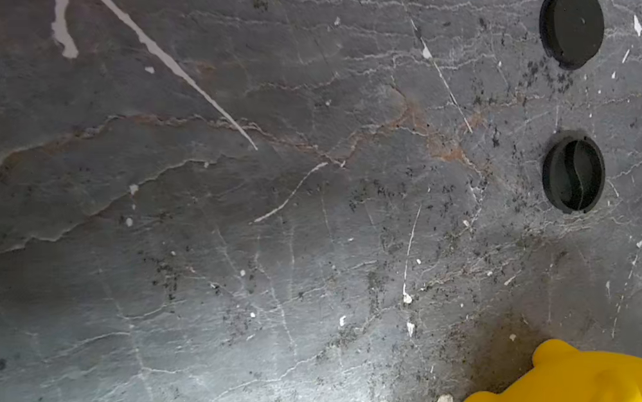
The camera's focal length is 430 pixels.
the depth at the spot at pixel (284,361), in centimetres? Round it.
16
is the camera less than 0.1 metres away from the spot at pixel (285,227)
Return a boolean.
false
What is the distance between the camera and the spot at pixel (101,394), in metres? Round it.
0.15
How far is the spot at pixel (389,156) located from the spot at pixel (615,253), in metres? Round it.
0.14
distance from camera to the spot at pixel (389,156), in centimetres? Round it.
17
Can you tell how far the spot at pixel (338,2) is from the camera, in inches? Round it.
7
